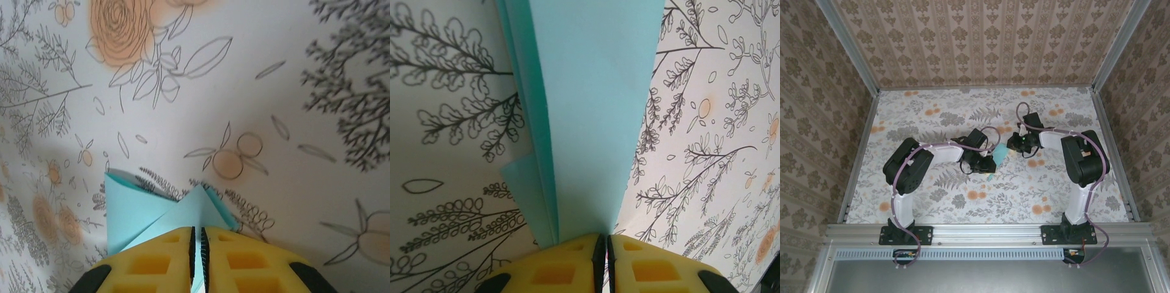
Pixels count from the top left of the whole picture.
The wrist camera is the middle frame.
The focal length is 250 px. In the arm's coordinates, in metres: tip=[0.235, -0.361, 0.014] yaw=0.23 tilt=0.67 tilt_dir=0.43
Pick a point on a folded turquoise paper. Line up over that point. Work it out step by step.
Folded turquoise paper: at (590, 94)
Spot straight below the gripper: (601, 242)
Error right in the image ≈ -0.006 m
Error up in the image ≈ 0.056 m
Image right, in the arm's axes = (cos(yaw), sin(yaw)) = (cos(0.23), sin(0.23)) = (0.974, 0.228)
Image up, in the arm's axes = (-sin(yaw), cos(yaw)) = (-0.228, 0.974)
Move = error right · image right + error up · image up = -0.006 · (0.974, 0.228) + 0.056 · (-0.228, 0.974) = (-0.019, 0.053) m
Target = tip + move = (0.235, -0.361) + (-0.019, 0.053) = (0.216, -0.308) m
Distance to move = √((-0.019)² + 0.053²) = 0.056 m
Lined up already (within 0.02 m)? 0.056 ≥ 0.02, so no
